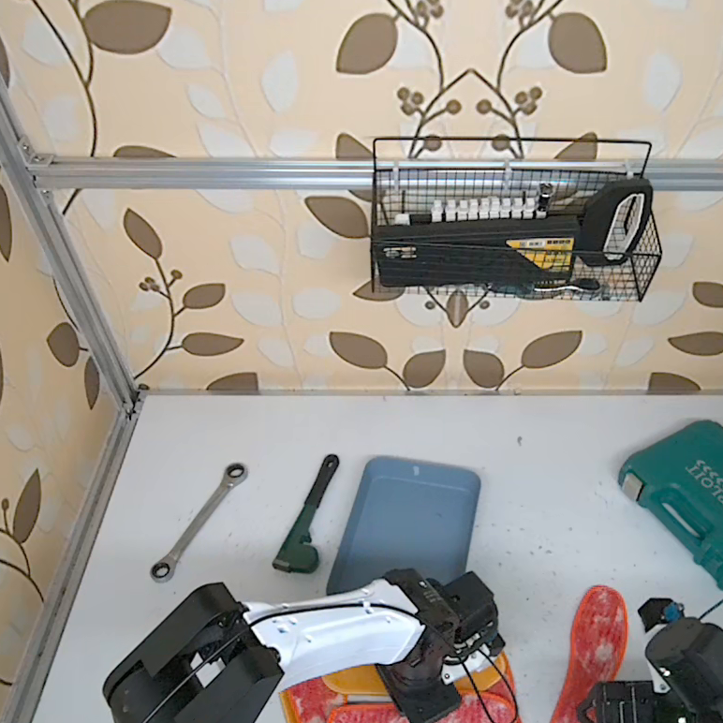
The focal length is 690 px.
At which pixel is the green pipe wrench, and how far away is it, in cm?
(299, 553), 101.1 cm
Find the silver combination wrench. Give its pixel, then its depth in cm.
(163, 571), 100.2 cm
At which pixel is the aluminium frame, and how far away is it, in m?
(113, 376), 1.206 m
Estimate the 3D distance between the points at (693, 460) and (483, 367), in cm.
38.2
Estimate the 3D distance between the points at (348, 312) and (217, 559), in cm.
44.6
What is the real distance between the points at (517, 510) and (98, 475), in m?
0.71
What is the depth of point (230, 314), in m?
1.13
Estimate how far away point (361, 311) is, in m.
1.12
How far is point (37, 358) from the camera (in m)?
1.01
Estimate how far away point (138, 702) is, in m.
0.48
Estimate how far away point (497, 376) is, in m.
1.25
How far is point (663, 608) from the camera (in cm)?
70.2
